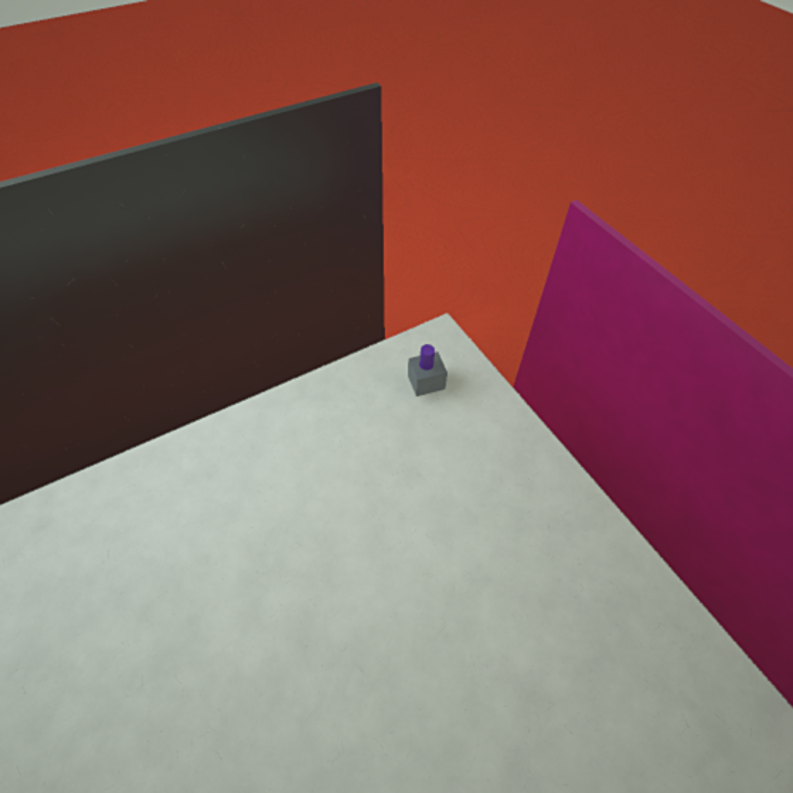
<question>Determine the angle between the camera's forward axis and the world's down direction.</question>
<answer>35 deg.</answer>
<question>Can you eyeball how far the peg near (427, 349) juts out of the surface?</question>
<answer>51 millimetres.</answer>
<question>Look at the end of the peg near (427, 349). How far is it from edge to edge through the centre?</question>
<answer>31 millimetres.</answer>
